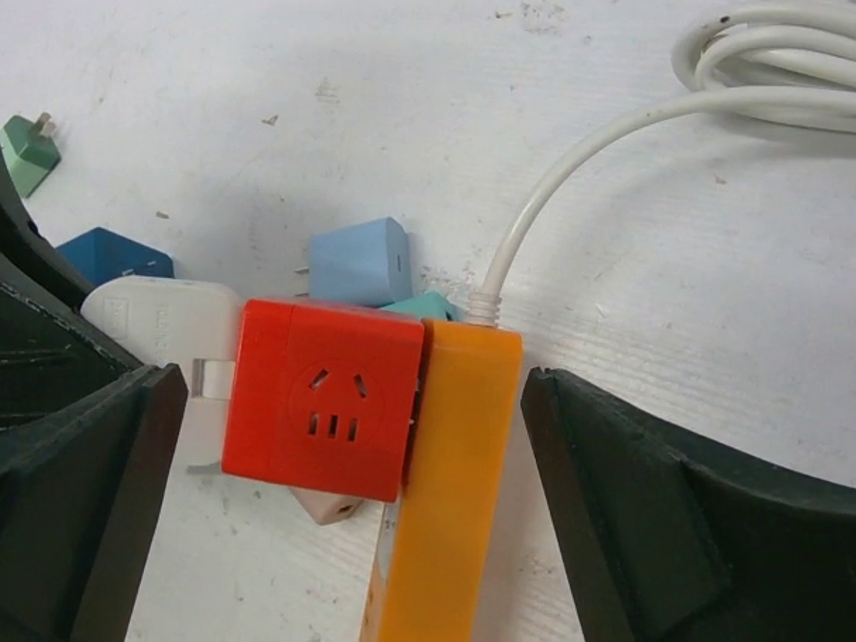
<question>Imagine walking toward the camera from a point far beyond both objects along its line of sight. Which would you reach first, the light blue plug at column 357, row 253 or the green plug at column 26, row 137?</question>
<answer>The green plug</answer>
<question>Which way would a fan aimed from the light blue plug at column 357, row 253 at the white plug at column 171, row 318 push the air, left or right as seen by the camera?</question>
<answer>Left</answer>
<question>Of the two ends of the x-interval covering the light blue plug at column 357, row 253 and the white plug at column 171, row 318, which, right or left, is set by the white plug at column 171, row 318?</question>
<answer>Left</answer>
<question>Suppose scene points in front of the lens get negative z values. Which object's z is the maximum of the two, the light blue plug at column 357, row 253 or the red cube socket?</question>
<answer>The red cube socket</answer>
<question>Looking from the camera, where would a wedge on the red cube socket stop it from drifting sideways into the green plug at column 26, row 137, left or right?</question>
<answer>Left</answer>
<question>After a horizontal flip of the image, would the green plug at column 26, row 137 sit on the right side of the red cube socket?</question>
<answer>Yes</answer>
